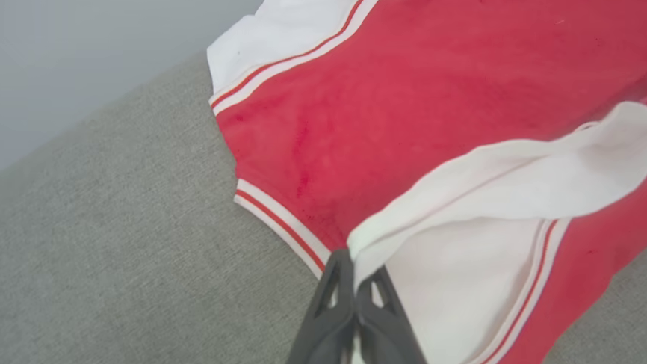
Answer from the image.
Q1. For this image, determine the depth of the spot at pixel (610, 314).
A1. about 0.179 m

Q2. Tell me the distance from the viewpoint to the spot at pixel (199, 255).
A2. about 0.231 m

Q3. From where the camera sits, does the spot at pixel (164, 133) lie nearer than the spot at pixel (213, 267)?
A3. no

